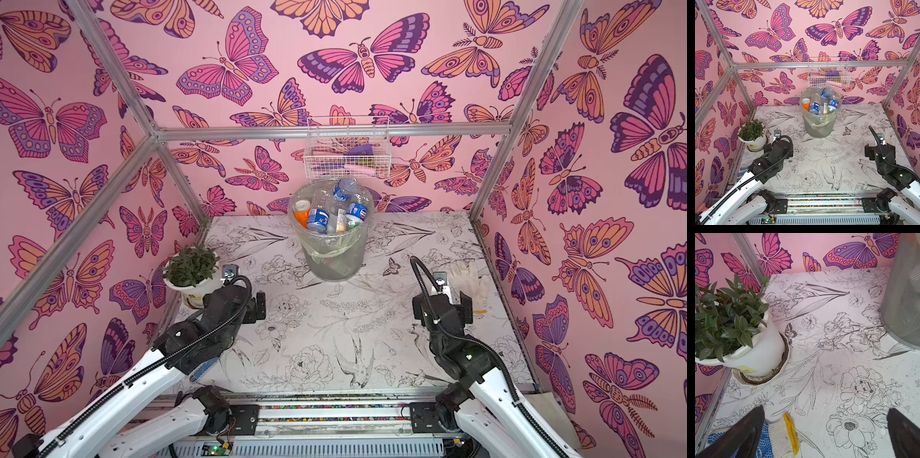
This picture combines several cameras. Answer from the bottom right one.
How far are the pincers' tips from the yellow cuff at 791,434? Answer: That's about 22.7 cm.
